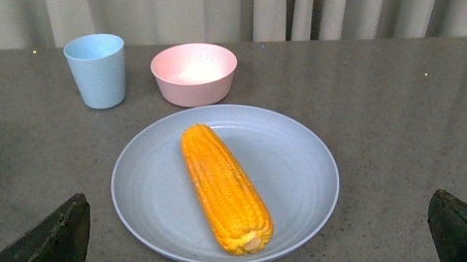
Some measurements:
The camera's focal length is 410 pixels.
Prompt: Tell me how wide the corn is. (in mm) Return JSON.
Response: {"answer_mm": 49}

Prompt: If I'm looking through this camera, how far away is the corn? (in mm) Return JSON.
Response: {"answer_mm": 348}

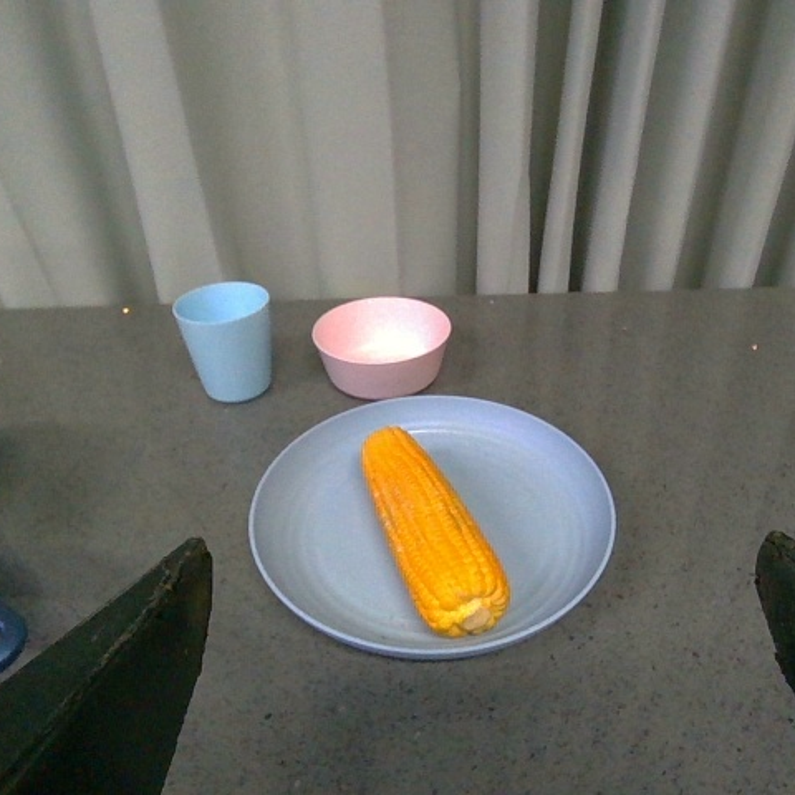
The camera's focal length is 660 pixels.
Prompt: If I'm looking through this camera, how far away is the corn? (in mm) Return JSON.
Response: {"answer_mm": 345}

